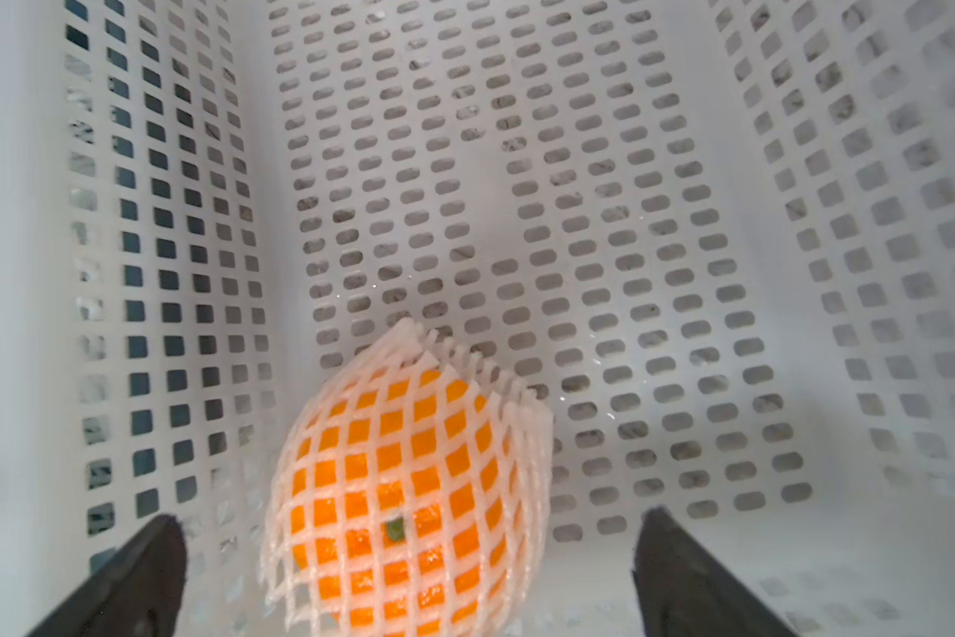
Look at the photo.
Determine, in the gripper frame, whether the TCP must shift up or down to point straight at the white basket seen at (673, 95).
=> It's up.
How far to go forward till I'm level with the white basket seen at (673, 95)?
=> About 15.3 cm along the axis.
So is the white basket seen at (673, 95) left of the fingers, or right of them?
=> For the white basket seen at (673, 95), it's right.
